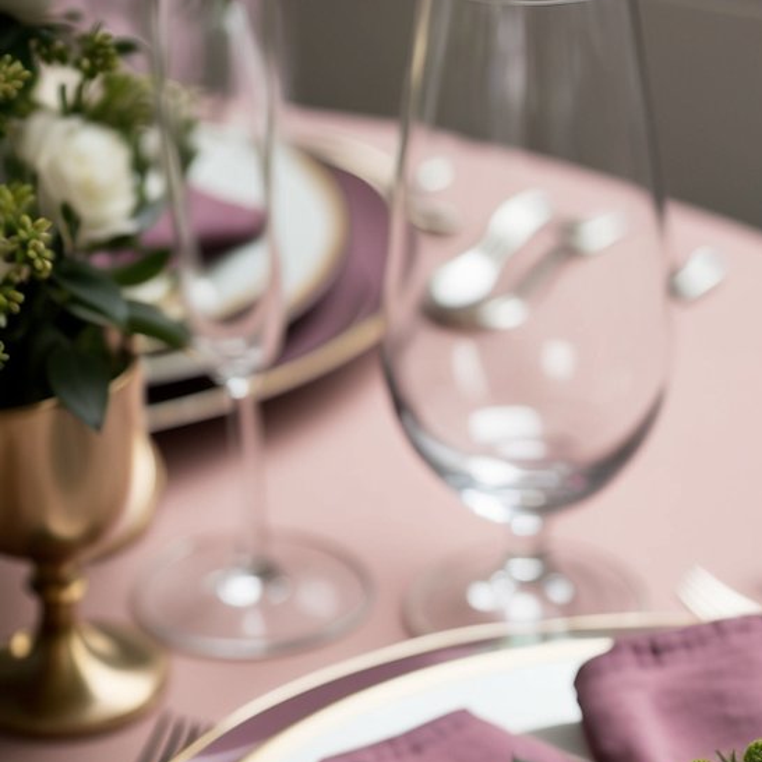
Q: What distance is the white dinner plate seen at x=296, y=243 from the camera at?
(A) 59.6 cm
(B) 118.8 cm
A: (B)
